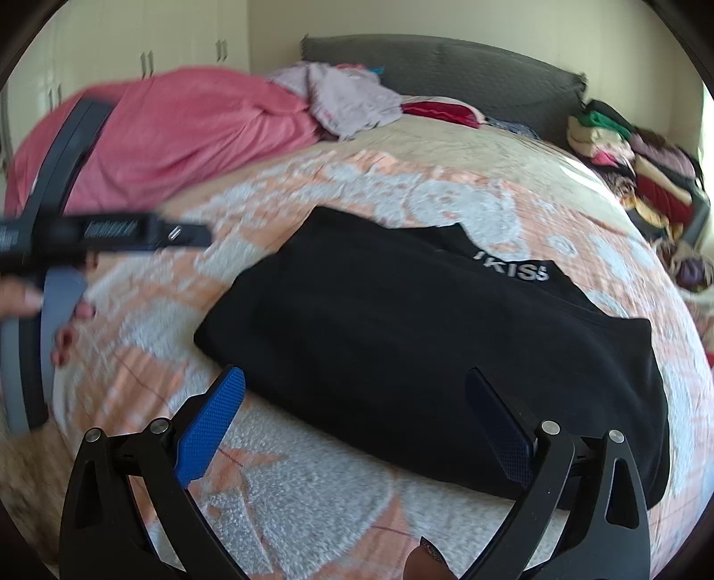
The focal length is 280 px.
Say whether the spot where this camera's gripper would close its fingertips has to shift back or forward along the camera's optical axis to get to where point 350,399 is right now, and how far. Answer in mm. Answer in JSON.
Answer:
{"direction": "forward", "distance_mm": 27}

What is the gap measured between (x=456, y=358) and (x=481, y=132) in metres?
1.26

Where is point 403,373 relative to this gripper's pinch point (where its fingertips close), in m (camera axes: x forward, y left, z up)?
(0.036, -0.029, -0.014)

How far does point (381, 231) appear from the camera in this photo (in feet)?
0.92

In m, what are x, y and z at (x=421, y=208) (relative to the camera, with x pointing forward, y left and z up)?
(0.382, -0.098, 0.124)

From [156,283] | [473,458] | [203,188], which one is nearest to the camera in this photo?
[473,458]

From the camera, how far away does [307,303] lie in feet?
0.68

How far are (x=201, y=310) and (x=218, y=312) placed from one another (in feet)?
0.21

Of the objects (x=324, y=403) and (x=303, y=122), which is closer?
(x=324, y=403)

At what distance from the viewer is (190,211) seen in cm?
39.0

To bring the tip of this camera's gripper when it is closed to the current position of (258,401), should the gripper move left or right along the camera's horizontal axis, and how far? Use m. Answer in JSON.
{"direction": "left", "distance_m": 0.068}

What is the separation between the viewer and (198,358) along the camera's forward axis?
0.19m

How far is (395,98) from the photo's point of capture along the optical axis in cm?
124.1

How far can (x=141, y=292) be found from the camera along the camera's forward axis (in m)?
0.25

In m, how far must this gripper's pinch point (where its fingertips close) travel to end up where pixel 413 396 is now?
0.05

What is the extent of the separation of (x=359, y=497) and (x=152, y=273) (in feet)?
1.09

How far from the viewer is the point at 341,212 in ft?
0.97

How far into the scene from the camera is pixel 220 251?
303 millimetres

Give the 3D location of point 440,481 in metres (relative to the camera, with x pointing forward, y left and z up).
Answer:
(0.129, -0.051, -0.112)

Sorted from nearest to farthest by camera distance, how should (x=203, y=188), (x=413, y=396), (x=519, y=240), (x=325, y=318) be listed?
(x=413, y=396) → (x=325, y=318) → (x=519, y=240) → (x=203, y=188)

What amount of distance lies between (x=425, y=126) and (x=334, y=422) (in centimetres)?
118.2

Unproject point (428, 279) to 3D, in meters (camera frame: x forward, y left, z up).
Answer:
(0.239, -0.065, 0.011)

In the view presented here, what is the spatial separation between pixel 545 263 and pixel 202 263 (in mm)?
402

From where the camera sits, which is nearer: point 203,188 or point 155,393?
point 155,393

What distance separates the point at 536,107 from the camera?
118.9cm

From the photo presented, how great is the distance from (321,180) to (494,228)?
0.30m

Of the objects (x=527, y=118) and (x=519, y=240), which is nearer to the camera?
(x=519, y=240)
